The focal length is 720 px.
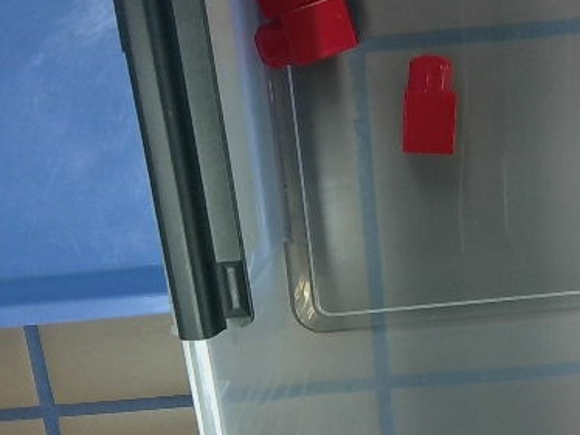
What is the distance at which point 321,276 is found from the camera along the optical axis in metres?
0.49

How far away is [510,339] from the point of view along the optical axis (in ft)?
1.60

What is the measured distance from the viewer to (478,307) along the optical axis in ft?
1.58

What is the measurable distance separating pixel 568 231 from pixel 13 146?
14.42 inches

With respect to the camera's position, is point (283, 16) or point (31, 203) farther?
point (31, 203)

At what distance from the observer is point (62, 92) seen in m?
0.47

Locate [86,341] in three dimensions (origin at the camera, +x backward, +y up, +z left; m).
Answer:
(-0.516, -0.086, 0.140)

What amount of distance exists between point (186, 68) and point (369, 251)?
226mm

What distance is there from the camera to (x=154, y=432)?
1.740 ft

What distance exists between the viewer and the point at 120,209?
488 millimetres

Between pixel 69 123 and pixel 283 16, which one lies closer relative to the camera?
pixel 283 16

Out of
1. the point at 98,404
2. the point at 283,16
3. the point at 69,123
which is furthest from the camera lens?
the point at 98,404

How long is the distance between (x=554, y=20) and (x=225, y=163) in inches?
9.90

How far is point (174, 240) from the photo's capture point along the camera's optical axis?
12.01 inches

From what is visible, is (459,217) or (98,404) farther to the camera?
(98,404)

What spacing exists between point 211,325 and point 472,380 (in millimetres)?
253

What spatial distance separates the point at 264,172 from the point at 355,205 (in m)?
0.07

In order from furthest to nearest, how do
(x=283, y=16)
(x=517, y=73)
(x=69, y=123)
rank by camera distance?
(x=69, y=123) → (x=517, y=73) → (x=283, y=16)

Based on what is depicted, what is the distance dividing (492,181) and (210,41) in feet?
0.79

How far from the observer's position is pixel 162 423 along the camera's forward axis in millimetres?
528

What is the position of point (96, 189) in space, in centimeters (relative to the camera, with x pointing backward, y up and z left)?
(-48.7, 1.8, 12.5)

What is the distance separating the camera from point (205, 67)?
0.29 m

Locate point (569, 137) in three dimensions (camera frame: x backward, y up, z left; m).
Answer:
(-0.450, 0.052, -0.180)
